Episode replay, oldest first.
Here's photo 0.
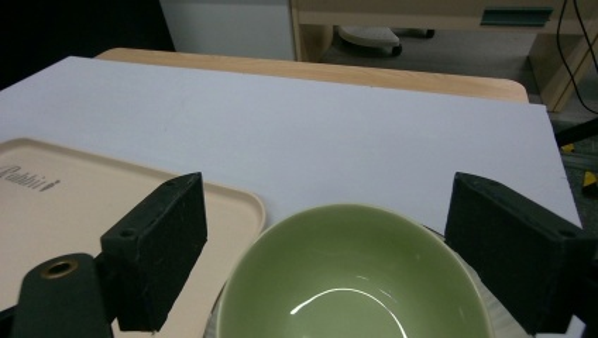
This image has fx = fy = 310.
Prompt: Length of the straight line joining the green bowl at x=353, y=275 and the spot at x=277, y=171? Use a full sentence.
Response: The distance from the green bowl at x=353, y=275 to the spot at x=277, y=171 is 13.8 cm.

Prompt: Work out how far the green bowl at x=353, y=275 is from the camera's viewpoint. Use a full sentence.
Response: The green bowl at x=353, y=275 is at a depth of 20.1 cm.

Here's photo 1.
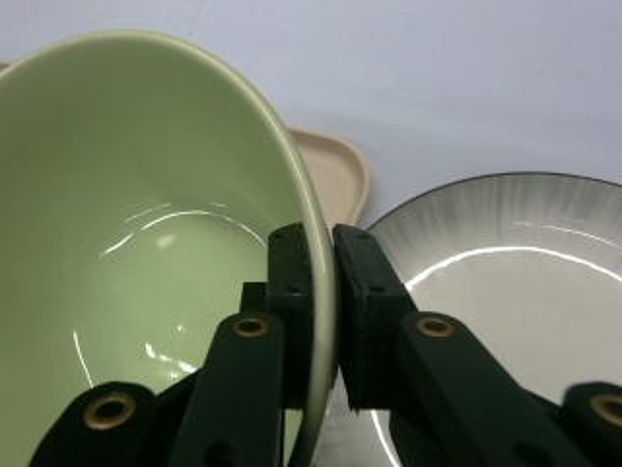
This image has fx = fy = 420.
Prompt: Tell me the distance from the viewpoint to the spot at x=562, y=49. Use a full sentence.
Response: The camera sees the spot at x=562, y=49 at a depth of 24.8 cm.

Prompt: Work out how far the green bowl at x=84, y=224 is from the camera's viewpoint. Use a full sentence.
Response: The depth of the green bowl at x=84, y=224 is 16.7 cm.

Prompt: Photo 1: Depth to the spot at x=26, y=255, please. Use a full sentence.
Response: The camera is separated from the spot at x=26, y=255 by 15.8 cm.

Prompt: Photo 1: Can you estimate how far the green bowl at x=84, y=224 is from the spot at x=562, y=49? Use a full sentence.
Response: Measured point to point, the spot at x=562, y=49 and the green bowl at x=84, y=224 are 26.8 cm apart.

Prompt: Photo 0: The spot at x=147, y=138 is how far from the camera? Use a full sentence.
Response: The estimated depth of the spot at x=147, y=138 from the camera is 37.0 cm.

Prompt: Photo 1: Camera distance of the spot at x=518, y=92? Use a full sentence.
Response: The estimated depth of the spot at x=518, y=92 from the camera is 24.1 cm.

